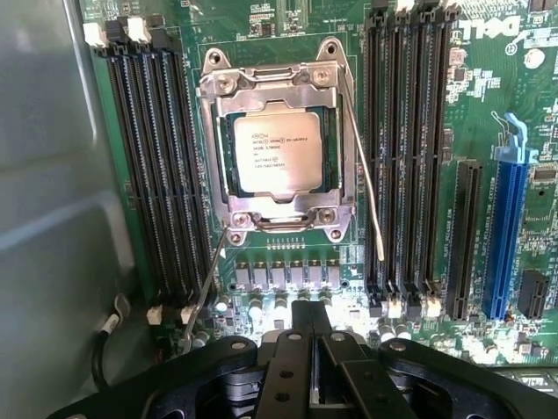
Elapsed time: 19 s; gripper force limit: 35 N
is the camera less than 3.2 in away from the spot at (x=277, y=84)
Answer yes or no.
no
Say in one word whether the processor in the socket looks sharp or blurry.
Sharp
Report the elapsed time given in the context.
19 s
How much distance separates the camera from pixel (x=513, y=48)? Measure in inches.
6.2
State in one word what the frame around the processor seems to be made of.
Metal
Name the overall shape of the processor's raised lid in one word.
Square
